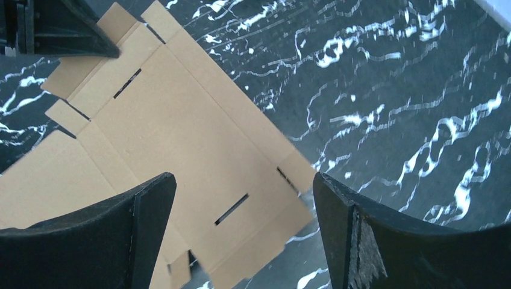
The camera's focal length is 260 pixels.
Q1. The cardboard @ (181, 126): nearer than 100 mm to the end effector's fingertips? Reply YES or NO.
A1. NO.

